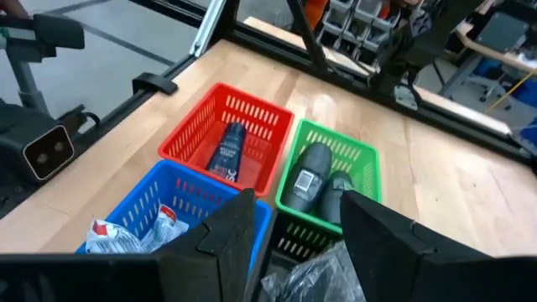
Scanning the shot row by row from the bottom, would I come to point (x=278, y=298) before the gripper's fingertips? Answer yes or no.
Yes.

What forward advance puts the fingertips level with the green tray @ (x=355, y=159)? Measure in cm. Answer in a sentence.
Projected onto the approach axis, the distance from the fingertips to the green tray @ (x=355, y=159) comes to 24.9 centimetres.

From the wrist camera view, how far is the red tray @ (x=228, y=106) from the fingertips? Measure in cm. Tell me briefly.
The red tray @ (x=228, y=106) sits 28.6 centimetres from the gripper's fingertips.

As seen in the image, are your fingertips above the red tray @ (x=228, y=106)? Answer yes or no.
No.

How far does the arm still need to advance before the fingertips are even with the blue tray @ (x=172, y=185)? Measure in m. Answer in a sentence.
Measured along the approach axis, the fingertips are short of the blue tray @ (x=172, y=185) by 0.137 metres.

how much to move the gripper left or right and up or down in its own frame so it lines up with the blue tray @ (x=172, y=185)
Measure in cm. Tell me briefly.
The gripper should go 10.6 centimetres left and 6.7 centimetres down.

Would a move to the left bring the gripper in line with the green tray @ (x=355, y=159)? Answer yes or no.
No

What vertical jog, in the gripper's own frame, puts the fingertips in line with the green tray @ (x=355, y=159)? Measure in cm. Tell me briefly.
Go 8.6 centimetres down.

